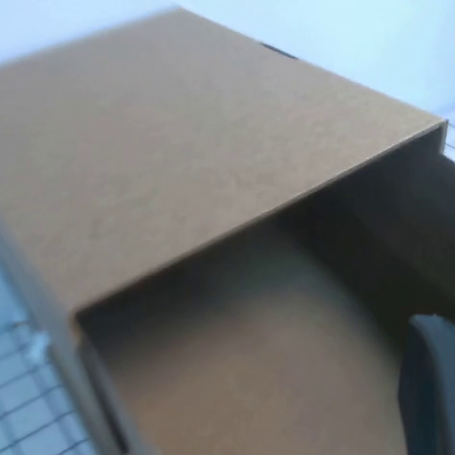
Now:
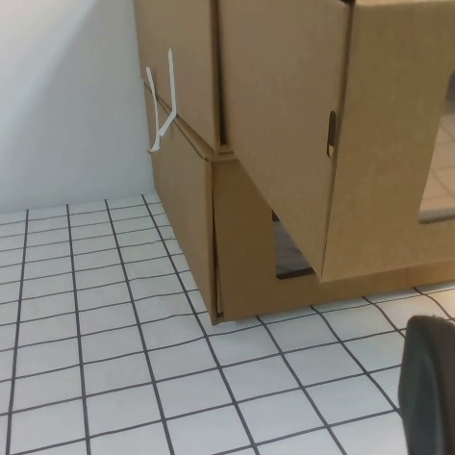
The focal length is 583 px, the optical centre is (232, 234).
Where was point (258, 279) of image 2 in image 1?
out of view
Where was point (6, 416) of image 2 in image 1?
out of view
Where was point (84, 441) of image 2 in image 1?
out of view
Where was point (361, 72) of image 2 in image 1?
out of view
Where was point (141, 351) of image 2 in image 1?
out of view
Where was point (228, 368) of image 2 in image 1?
out of view
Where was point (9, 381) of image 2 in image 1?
out of view
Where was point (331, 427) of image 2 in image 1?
out of view
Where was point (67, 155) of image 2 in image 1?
out of view
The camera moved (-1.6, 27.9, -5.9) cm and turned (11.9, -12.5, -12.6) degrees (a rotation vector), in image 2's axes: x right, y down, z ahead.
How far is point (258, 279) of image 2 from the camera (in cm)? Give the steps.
In image 1: out of view, so can't triangulate
Depth ≈ 45.8 cm
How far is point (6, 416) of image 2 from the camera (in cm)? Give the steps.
In image 1: out of view, so can't triangulate
Depth ≈ 39.4 cm
